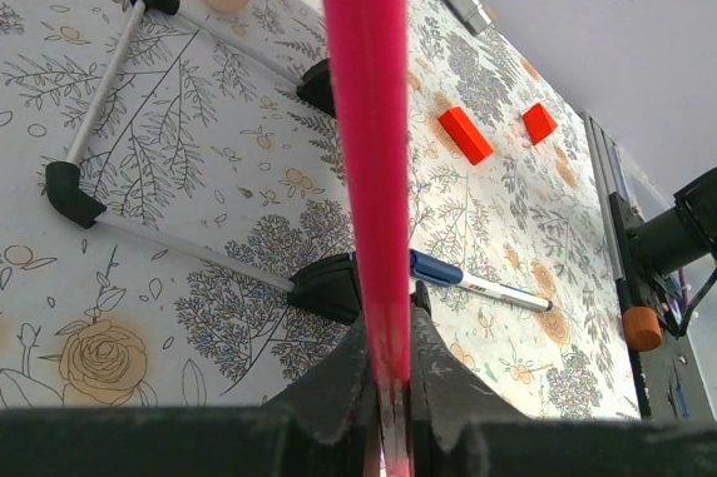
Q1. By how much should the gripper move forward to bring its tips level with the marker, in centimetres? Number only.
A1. 11.0

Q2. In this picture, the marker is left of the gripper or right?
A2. right

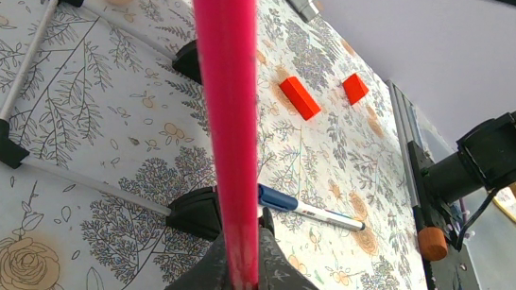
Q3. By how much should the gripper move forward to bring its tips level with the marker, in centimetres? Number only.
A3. 11.3

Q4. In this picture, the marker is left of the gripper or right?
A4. right

